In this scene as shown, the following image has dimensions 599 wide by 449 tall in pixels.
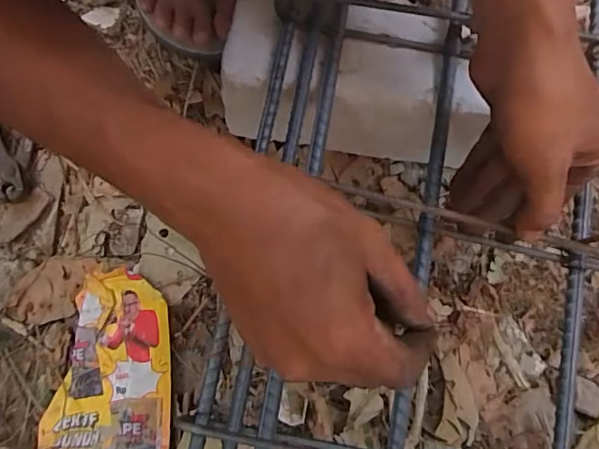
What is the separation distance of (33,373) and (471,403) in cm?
38.6

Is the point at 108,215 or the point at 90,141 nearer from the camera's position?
the point at 90,141

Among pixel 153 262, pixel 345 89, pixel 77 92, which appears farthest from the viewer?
pixel 153 262

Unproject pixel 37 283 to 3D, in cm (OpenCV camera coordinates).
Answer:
(-24.3, 5.5, 46.3)

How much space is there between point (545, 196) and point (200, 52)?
1.118 feet

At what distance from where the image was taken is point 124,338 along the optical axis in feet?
1.47

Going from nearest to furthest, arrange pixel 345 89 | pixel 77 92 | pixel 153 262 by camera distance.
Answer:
pixel 77 92 < pixel 345 89 < pixel 153 262

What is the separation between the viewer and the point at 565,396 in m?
0.35

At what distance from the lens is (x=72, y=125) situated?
0.758ft

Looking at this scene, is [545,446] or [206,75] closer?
[545,446]

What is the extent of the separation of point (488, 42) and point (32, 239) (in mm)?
420

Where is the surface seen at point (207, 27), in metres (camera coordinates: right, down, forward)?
(-0.092, -0.196, 0.503)

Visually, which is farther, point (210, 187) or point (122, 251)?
point (122, 251)

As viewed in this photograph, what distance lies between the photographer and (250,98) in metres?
0.42

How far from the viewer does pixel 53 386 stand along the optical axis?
45.1cm

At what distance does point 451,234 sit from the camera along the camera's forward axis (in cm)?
38.8

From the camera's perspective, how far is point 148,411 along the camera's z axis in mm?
443

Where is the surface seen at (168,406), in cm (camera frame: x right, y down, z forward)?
(-11.6, 16.0, 44.7)

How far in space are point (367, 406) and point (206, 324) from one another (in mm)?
162

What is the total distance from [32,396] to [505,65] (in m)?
0.45

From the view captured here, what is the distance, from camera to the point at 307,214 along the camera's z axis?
22.6 cm

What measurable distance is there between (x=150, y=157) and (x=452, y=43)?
276 millimetres

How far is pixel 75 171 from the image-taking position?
19.26 inches
